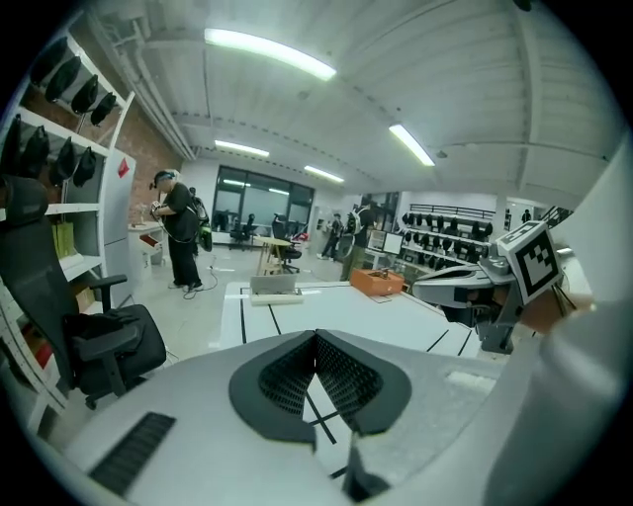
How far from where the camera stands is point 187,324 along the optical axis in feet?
3.533

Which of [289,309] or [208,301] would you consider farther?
[208,301]

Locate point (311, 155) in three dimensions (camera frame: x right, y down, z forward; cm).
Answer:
(-12.3, -242.5, 327.0)

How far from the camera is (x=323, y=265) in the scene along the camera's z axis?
429.6 centimetres

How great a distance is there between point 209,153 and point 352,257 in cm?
518.3

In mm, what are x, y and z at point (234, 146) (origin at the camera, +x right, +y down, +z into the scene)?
(-1831, -2438, 2700)

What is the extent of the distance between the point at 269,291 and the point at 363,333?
32.7 centimetres

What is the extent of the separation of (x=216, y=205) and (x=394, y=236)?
5.186 meters

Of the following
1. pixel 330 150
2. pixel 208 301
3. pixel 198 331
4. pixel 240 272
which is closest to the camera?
pixel 198 331

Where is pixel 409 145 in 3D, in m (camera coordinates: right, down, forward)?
(1.429, -1.660, 1.758)

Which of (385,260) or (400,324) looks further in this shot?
(385,260)

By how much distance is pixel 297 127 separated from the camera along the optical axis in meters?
2.455

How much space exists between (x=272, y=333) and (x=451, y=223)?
3633 millimetres

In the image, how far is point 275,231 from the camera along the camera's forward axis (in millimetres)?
2818

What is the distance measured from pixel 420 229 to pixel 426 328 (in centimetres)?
344.8

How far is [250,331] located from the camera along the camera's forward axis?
0.978 ft

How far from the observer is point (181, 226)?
4.446 ft

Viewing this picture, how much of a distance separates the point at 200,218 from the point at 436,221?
168.06 inches

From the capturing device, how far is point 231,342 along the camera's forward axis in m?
0.251

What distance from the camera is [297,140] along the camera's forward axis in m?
2.956

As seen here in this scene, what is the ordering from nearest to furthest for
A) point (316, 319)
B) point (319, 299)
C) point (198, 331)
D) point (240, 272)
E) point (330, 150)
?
point (316, 319), point (319, 299), point (198, 331), point (240, 272), point (330, 150)

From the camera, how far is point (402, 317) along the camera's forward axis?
0.472 m

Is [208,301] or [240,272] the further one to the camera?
[240,272]
